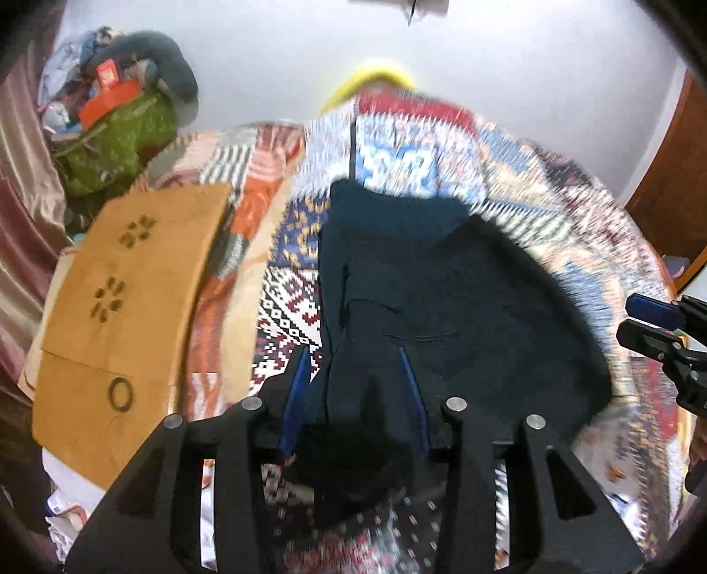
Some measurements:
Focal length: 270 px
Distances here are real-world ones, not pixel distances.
Euclidean the spot at (402, 152)–the spot at (214, 220) = 31.0 cm
which nearer the spot at (214, 220) or the multicoloured patchwork quilt @ (292, 300) = The multicoloured patchwork quilt @ (292, 300)
3D distance between the spot at (168, 387) and the multicoloured patchwork quilt @ (292, 300) = 17.6 cm
lens-to-spot at (202, 128) distance = 102.9 cm
